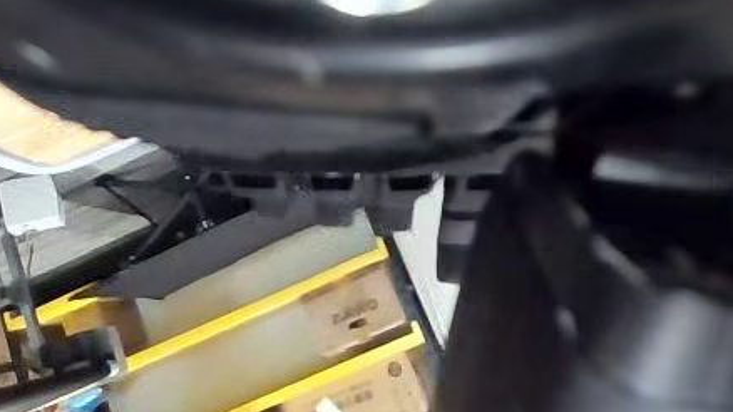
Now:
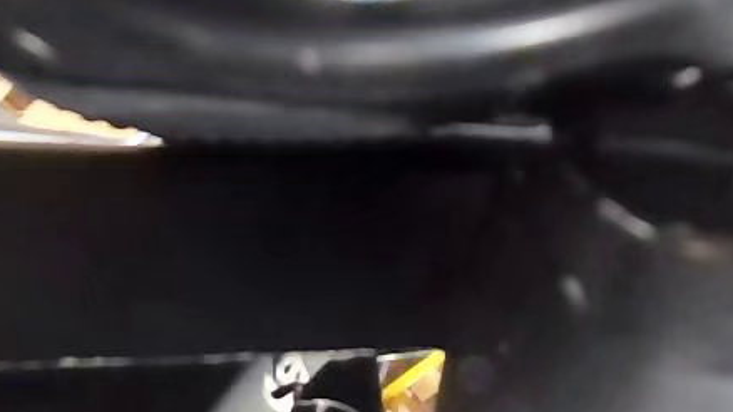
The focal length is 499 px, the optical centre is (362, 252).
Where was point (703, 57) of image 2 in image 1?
on the gripper
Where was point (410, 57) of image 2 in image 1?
moved
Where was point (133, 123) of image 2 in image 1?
on the gripper
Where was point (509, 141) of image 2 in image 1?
on the gripper
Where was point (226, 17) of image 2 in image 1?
on the gripper
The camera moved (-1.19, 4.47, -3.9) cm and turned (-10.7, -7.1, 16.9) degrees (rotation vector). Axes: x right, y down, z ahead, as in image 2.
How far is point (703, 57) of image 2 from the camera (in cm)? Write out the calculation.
Match in image 1: it moves with the camera, so can't triangulate
Depth ≈ 5.8 cm
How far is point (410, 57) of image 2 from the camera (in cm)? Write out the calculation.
Match in image 1: it moved, so can't triangulate
Depth ≈ 5.4 cm
